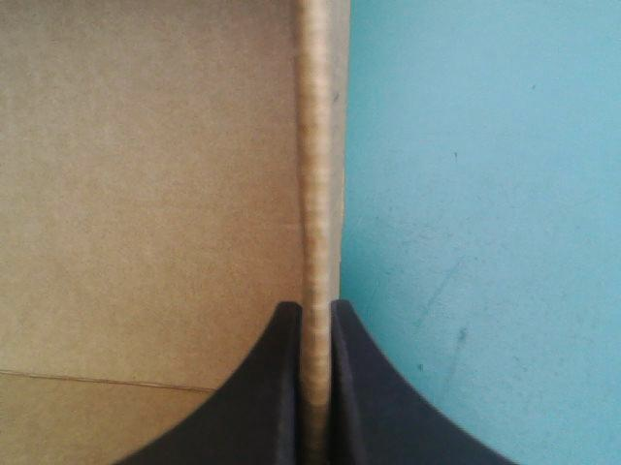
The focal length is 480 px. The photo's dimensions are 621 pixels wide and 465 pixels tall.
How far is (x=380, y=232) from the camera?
1.269 ft

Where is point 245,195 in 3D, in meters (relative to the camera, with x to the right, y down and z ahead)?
(-0.023, -0.005, 0.174)

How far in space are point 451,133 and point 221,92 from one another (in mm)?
277

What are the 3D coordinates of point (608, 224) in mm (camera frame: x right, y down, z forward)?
(223, 10, 360)

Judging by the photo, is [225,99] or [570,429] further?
[570,429]

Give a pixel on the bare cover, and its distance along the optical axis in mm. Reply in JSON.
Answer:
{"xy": [485, 194], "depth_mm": 382}

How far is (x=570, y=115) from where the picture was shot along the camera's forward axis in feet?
1.27

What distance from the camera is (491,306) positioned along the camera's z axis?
14.02 inches

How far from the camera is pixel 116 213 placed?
0.18 m

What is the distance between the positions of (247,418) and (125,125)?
132 mm

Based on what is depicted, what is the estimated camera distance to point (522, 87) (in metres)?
0.40

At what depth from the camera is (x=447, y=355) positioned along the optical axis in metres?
0.35

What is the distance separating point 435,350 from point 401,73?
0.772 ft

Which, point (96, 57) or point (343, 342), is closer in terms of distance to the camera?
point (343, 342)

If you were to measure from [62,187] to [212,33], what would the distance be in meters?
0.08

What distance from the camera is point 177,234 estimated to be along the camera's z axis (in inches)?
7.06

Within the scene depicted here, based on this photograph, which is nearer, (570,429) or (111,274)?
(111,274)

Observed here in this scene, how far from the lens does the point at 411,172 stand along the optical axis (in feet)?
1.30
